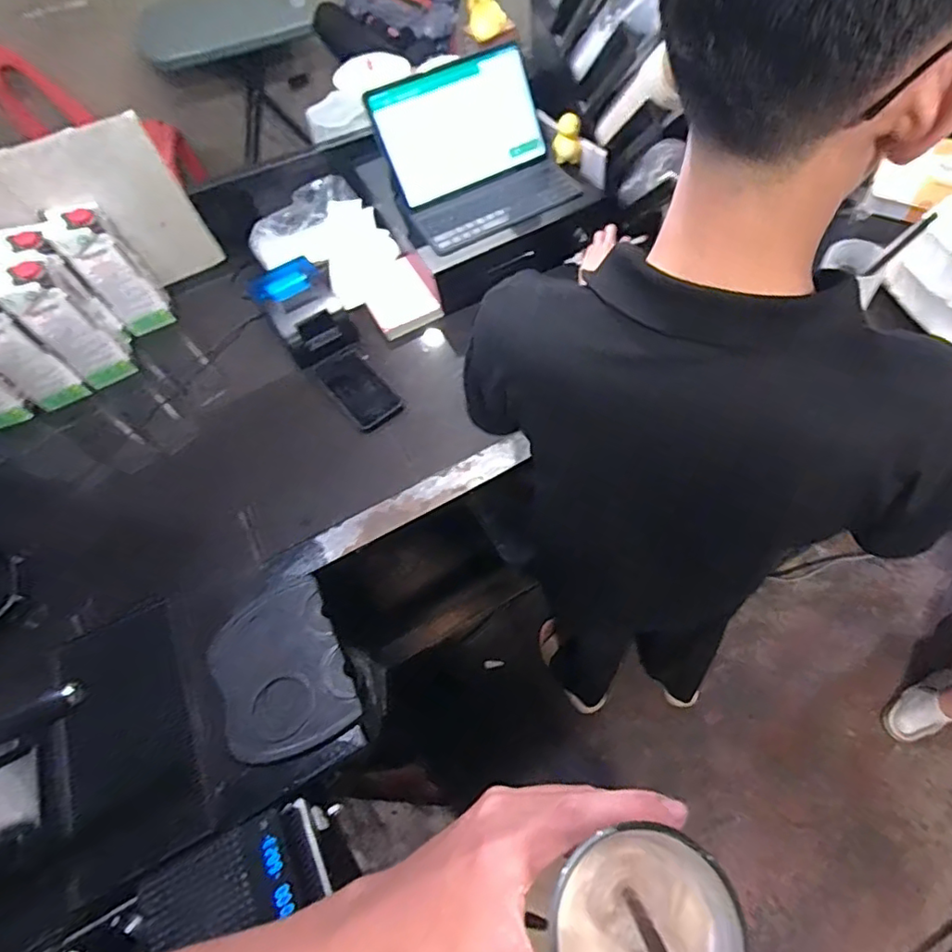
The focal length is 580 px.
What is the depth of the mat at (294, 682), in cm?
70.6
